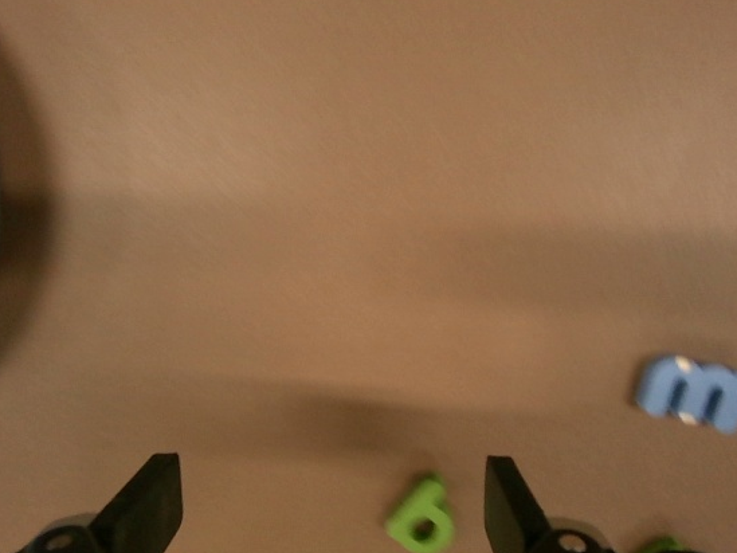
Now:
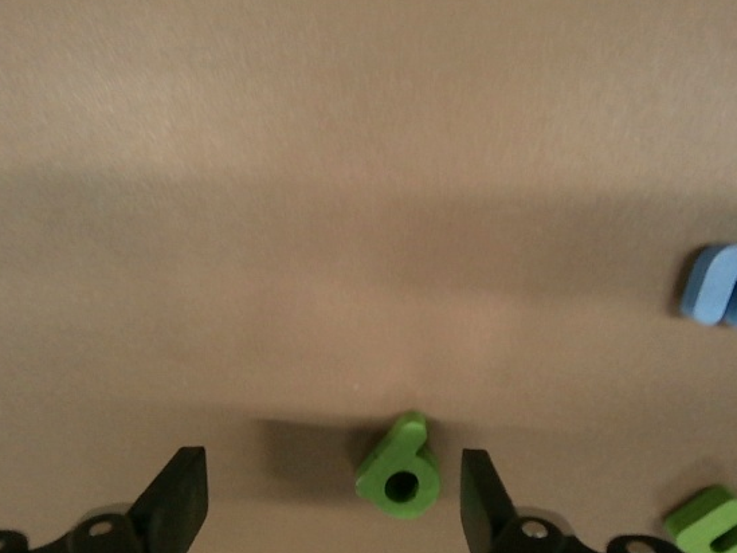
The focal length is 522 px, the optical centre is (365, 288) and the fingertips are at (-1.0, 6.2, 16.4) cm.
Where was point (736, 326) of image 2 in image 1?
[678, 418]
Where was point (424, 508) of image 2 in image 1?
[443, 548]
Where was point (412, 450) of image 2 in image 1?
[431, 501]
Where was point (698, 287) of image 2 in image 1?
[648, 386]
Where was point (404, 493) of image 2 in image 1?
[425, 536]
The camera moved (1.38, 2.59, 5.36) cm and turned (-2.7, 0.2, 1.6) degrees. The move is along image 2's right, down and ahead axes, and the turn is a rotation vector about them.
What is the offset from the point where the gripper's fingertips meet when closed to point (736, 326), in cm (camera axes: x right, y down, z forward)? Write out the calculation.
Same point in image 1: (678, 418)
Lens distortion: small
With the camera's turn undone = (678, 418) rotated by (2.7, -0.2, -1.6) degrees = (676, 383)
Parallax in x = 676 − 736 = -60 px
Pixels from centre = 676 − 365 = 311 px
Depth = (focal length × move right − pixels from centre × move ahead) ÷ parallax = (522 × 1.38 − 311 × 5.36) ÷ (-60) = (720.36 − 1666.96) ÷ (-60) = -946.6 ÷ (-60) = 15.8 cm
Right of the camera ≈ 11.4 cm
Down from the camera ≈ 1.2 cm
Offset = (right, down, depth) − fingertips = (11.4, 1.2, 15.8) − (-1.0, 6.2, 16.4) = (12.4, -5.0, -0.6) cm
Between the fingers? no
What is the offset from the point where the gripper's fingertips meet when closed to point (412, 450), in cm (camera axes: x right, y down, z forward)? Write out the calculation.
Same point in image 1: (431, 501)
Lens distortion: small
With the camera's turn undone = (431, 501) rotated by (2.7, -0.2, -1.6) degrees = (433, 471)
Parallax in x = 433 − 412 = 21 px
Pixels from centre = 433 − 365 = 68 px
Depth = (focal length × move right − pixels from centre × move ahead) ÷ parallax = (522 × 1.38 − 68 × 5.36) ÷ 21 = (720.36 − 364.48) ÷ 21 = 355.88 ÷ 21 = 16.9 cm
Right of the camera = (x − centre x) × depth ÷ focal length = (412 − 365) × 16.9 ÷ 522 = 1.5 cm
Down from the camera = (y − centre y) × depth ÷ focal length = (450 − 288) × 16.9 ÷ 522 = 5.2 cm
Offset = (right, down, depth) − fingertips = (1.5, 5.2, 16.9) − (-1.0, 6.2, 16.4) = (2.5, -1.0, 0.5) cm
Between the fingers? maybe
